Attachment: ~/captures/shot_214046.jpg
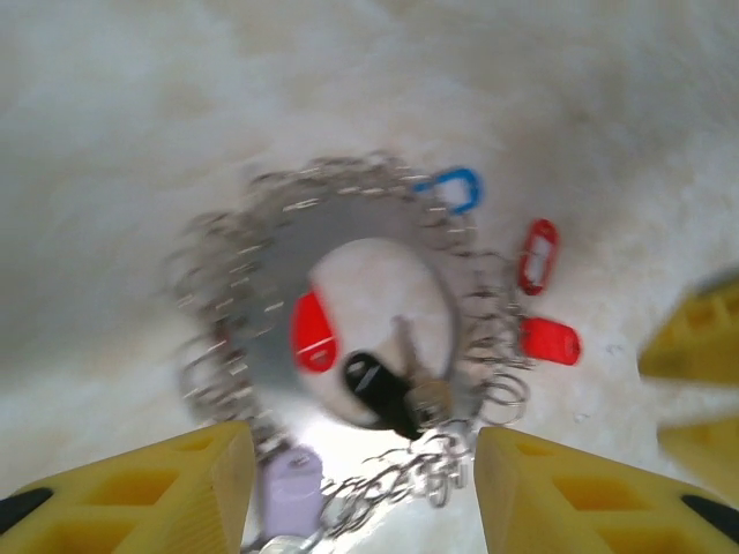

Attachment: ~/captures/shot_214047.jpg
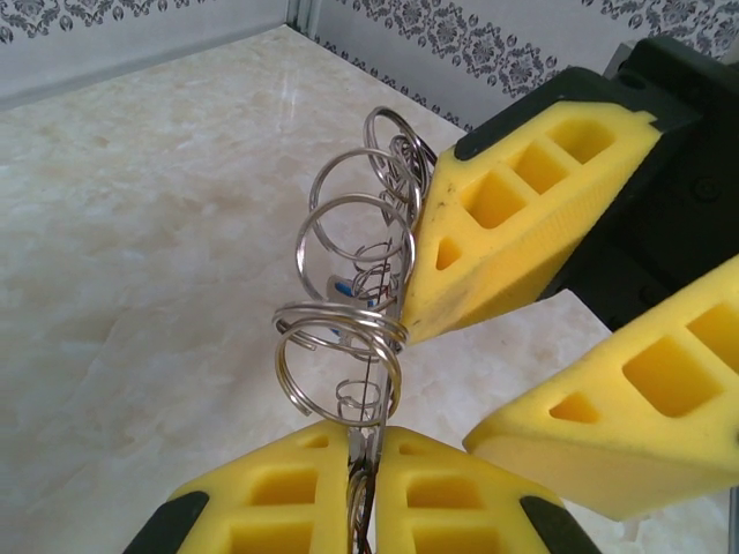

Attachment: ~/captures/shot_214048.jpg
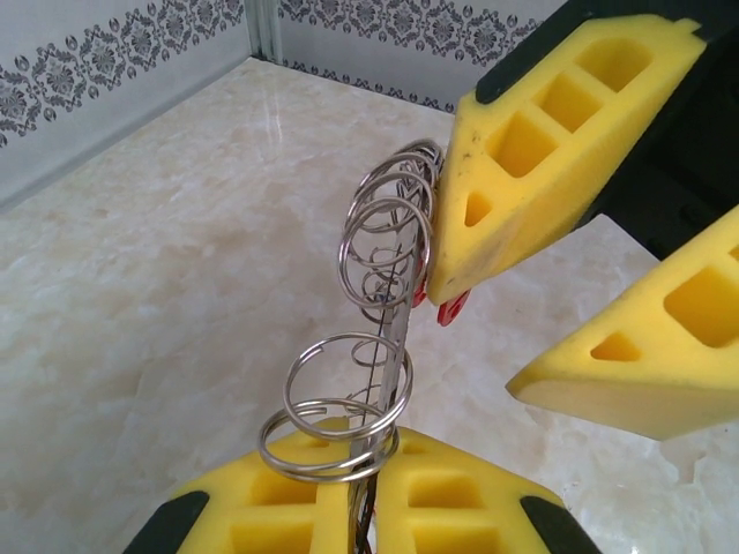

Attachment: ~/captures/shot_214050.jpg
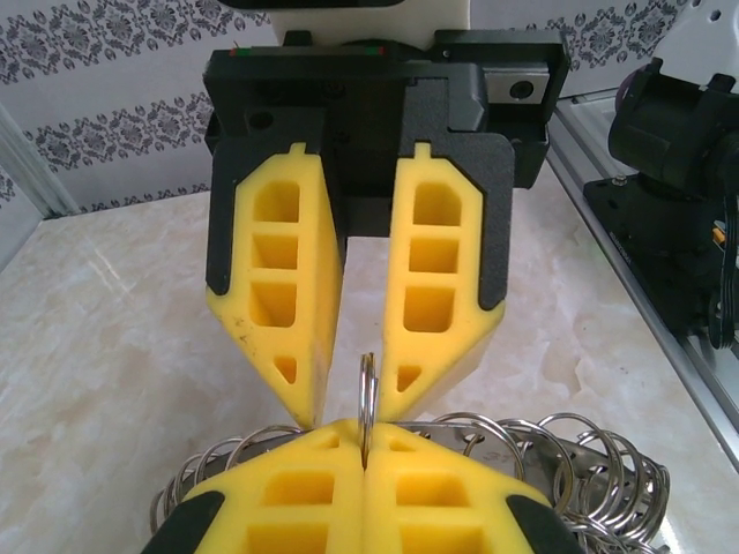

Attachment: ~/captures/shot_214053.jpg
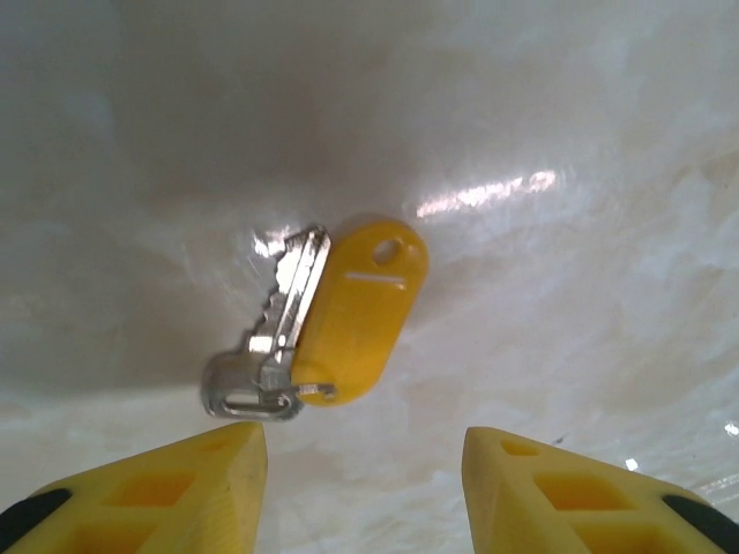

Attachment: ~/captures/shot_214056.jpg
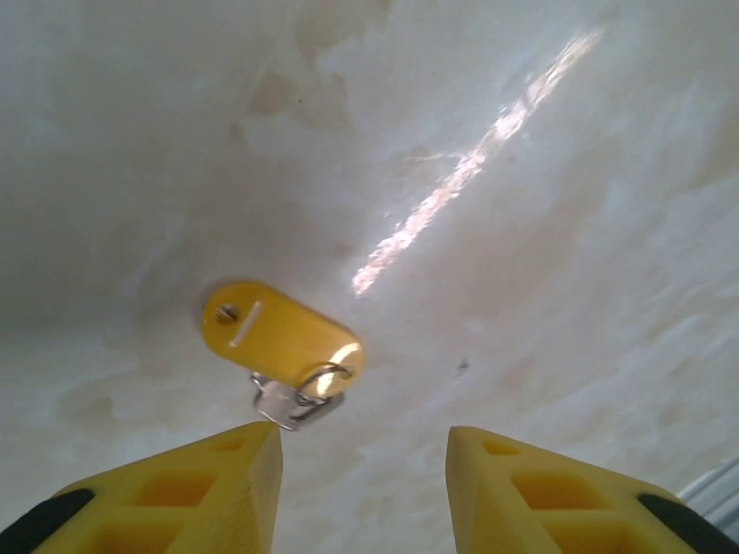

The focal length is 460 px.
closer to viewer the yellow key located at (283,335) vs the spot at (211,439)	the spot at (211,439)
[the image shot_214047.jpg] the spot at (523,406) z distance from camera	71 mm
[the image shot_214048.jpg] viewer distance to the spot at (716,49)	83 mm
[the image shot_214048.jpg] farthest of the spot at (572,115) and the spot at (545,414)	the spot at (545,414)
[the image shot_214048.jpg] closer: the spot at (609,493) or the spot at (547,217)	the spot at (547,217)
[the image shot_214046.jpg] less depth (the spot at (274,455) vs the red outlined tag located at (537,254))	the spot at (274,455)
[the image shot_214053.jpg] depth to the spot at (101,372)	92 mm
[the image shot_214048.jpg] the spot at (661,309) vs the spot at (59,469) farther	the spot at (59,469)
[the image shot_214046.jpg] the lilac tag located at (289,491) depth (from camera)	180 mm
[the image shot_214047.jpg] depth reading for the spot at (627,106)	91 mm
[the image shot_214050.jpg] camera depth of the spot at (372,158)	134 mm
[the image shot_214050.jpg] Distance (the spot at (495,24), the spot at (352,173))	538 mm
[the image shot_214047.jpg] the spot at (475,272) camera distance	83 mm
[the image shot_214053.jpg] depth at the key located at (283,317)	95 mm
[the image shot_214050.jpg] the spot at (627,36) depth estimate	570 mm
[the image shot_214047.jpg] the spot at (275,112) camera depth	530 mm
